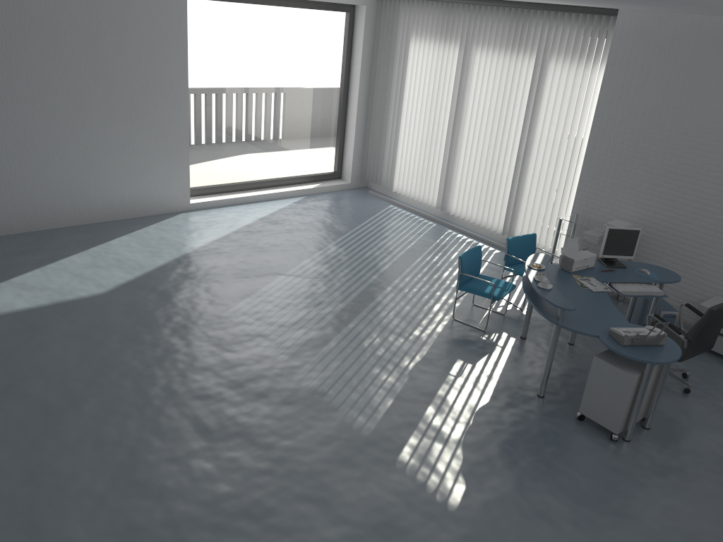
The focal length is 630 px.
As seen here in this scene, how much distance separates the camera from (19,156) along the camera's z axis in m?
7.43

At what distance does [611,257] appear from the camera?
6.36 metres

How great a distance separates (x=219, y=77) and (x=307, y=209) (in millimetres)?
2291

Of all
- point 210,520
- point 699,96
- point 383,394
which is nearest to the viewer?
point 210,520

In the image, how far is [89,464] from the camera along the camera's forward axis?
418cm

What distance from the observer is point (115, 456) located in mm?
4272

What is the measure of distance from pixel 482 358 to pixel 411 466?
5.86 ft

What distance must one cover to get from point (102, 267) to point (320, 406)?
11.4ft

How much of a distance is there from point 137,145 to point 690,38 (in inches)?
262

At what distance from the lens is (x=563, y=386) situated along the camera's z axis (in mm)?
5633

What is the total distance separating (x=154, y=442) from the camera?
4439mm

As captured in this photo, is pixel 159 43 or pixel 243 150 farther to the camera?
pixel 243 150

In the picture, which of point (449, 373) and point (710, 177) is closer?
point (449, 373)

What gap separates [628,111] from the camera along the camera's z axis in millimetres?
7105

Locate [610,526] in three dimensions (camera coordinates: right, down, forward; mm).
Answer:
(1631, 1673, 4104)

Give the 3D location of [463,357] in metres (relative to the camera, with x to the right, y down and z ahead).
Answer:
(0.97, 0.82, 5.94)

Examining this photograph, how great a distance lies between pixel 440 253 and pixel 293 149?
3.38 m

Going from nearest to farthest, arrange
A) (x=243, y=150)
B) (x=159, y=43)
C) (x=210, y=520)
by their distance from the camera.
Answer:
1. (x=210, y=520)
2. (x=159, y=43)
3. (x=243, y=150)

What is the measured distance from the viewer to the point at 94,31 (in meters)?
7.46

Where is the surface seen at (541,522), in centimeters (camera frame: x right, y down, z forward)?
(117, 164, 408)

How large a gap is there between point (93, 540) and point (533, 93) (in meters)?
7.05

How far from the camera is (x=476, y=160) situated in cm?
901

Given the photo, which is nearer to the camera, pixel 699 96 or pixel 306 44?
pixel 699 96
